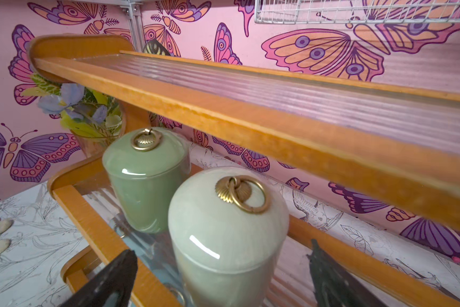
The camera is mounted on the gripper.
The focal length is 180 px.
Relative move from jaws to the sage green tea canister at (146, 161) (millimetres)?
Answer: 62mm left, 19mm up and 66mm forward in the gripper frame.
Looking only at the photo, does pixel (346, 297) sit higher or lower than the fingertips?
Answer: In the photo, pixel (346, 297) appears lower than the fingertips.
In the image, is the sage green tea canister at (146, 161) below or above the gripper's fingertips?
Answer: The sage green tea canister at (146, 161) appears above the gripper's fingertips in the image.
